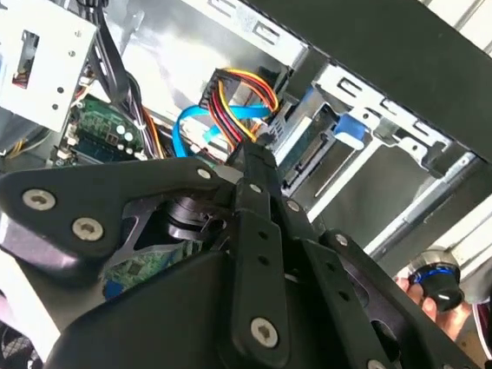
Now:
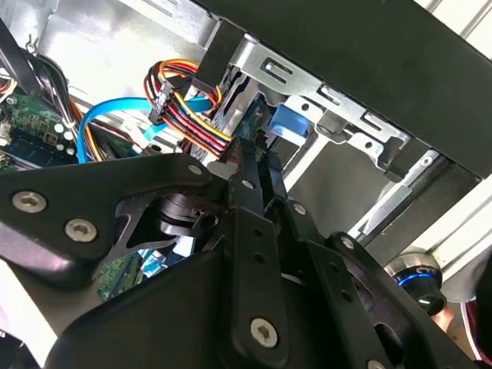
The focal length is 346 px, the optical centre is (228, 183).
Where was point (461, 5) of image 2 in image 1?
[484, 25]
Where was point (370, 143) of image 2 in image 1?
[416, 146]
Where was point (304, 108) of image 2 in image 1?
[364, 116]
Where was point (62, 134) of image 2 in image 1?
[122, 135]
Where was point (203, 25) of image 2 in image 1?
[296, 52]
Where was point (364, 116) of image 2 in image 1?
[416, 124]
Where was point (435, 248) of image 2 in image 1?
[453, 247]
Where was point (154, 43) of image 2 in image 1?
[208, 56]
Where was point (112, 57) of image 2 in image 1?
[170, 68]
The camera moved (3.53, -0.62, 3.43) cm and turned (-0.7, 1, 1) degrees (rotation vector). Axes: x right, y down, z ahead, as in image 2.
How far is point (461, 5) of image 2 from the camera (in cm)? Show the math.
Match in image 1: (484, 25)
Lens distortion: too large to triangulate
Depth by eye ≈ 27.4 cm
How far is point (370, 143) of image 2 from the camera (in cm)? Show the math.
Match in image 1: (416, 146)
Lens distortion: small
Corrected for the turn = (416, 146) rotated by (0.7, -1, -1) degrees = (408, 139)
Parallax in x = 408 - 370 = 38 px
Pixels from centre = 408 - 228 = 180 px
Depth = (focal length × move right - pixels from centre × move ahead) / parallax = (346 × 3.53 - 180 × 3.43) / 38 = (1221.38 - 617.4) / 38 = 603.98 / 38 = 15.9 cm
